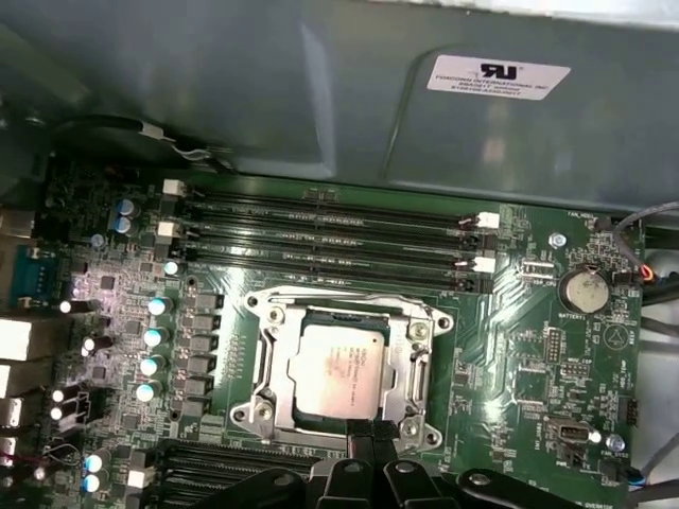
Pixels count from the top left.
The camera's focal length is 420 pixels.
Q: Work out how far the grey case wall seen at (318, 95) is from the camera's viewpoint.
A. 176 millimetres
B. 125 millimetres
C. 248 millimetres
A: B.
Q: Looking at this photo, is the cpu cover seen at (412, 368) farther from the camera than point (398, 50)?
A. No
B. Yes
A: B.
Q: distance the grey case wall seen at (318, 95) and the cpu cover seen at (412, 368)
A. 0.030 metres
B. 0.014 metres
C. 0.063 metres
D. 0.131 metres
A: D.
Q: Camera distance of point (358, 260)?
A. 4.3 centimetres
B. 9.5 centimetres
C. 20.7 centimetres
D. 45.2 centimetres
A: C.
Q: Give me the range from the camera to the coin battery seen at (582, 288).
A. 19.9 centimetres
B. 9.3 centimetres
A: A.
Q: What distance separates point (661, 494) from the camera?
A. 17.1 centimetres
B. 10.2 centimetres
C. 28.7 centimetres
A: A.
